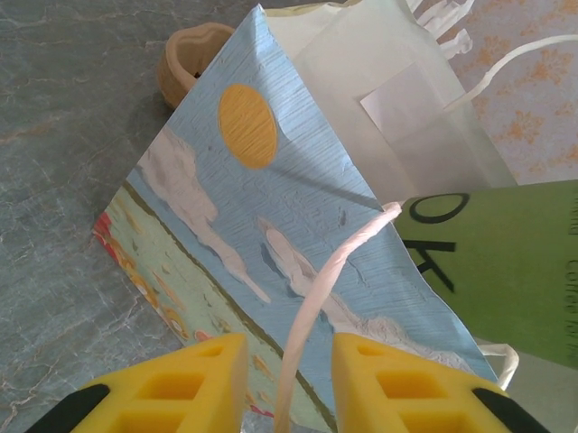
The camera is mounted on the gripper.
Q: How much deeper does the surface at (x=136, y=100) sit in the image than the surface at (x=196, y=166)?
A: 21.0 cm
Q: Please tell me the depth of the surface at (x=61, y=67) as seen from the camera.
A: 33.0 cm
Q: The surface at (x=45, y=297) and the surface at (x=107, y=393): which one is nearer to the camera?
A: the surface at (x=107, y=393)
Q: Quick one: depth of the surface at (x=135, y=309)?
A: 31.0 cm
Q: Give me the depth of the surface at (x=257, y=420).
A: 34.5 cm
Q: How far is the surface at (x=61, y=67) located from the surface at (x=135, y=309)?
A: 23.7 cm
